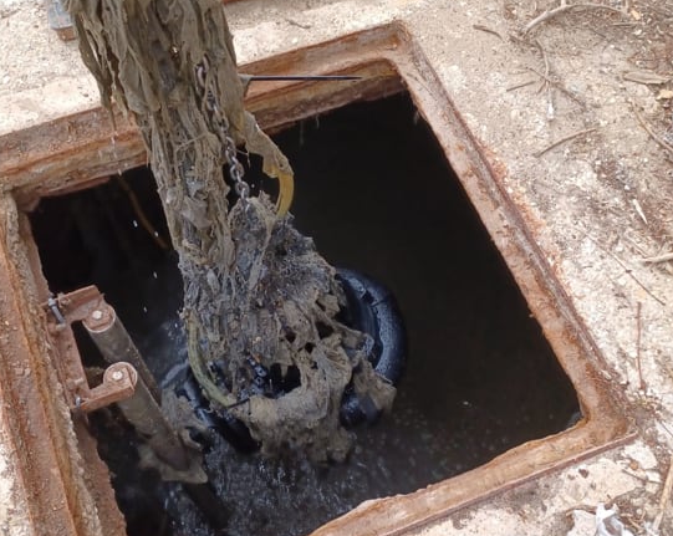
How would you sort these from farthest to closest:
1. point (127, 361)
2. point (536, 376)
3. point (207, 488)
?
point (536, 376), point (207, 488), point (127, 361)

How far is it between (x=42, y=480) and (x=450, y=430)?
75.9 inches

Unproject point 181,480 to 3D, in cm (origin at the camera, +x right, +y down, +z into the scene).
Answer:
(-55, 75, 259)

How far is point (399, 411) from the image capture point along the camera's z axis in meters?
3.30

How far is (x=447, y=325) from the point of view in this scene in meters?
3.57

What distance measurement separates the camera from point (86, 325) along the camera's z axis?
85.0 inches

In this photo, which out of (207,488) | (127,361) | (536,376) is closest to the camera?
(127,361)

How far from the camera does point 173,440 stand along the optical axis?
7.96 feet

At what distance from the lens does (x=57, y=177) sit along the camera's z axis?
7.88 ft

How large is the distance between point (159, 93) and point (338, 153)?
7.47 feet

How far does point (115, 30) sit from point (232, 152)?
0.45 meters

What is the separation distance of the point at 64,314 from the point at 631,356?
160 cm

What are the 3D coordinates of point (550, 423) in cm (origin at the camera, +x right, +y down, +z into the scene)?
(93, 67, 322)

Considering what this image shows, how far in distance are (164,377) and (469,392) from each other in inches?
54.9

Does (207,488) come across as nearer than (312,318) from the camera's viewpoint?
No

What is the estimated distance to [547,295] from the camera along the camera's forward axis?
6.81 ft

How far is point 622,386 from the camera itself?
190cm

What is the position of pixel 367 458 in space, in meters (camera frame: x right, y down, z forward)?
(0.13, 0.80, 3.10)

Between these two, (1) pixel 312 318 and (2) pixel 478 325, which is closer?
(1) pixel 312 318

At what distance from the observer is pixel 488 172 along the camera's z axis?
88.8 inches

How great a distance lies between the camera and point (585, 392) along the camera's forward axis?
192 centimetres

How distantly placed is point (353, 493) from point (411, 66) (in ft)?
5.55

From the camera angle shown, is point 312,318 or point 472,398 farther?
point 472,398
